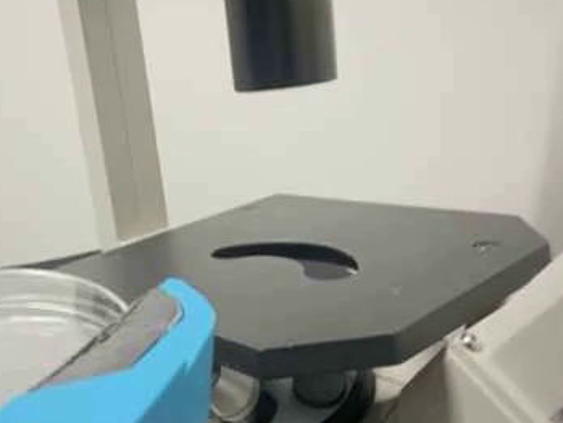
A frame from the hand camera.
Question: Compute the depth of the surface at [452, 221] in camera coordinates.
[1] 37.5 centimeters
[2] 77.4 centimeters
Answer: 1

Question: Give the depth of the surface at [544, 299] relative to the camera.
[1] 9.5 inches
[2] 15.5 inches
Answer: 1

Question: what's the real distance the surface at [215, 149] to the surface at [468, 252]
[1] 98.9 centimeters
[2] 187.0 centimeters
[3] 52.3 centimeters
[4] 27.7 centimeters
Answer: 3

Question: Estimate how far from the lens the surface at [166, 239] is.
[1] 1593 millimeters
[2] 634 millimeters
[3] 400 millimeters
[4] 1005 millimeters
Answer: 3

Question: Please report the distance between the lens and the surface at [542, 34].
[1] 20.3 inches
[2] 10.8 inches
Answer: 1

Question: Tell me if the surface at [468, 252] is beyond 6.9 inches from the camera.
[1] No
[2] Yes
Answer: 2

